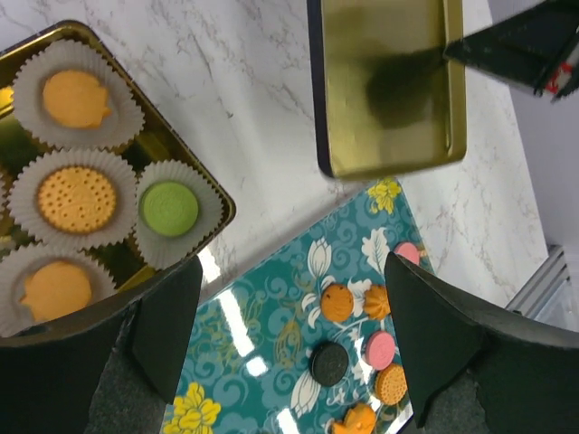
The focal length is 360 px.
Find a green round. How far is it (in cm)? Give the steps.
Location: (169, 209)
Endpoints: (143, 196), (195, 220)
Size in pixels = √((195 − 143)² + (220 − 196)²) = 57 px
True size ≈ 4.5 cm
Depth = focal length × true size / size in pixels = 360 × 4.5 / 57 = 28.4 cm
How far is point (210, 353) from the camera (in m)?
0.317
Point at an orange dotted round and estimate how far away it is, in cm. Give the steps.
Location: (76, 200)
Endpoints: (77, 166), (77, 232)
Size in pixels = 232 − 166 = 66 px
True size ≈ 4.8 cm
Depth = focal length × true size / size in pixels = 360 × 4.8 / 66 = 26.2 cm
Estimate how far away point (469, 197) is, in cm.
53.7
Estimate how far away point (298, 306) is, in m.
0.367
